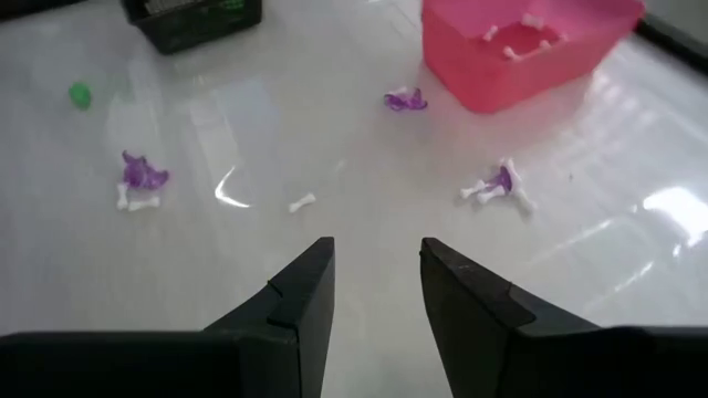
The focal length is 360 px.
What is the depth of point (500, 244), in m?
0.281
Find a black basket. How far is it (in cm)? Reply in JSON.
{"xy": [180, 23], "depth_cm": 39.9}
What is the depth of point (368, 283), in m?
0.268
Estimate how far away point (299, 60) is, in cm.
41.2
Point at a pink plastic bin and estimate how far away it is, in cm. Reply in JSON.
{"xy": [490, 79], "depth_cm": 31.4}
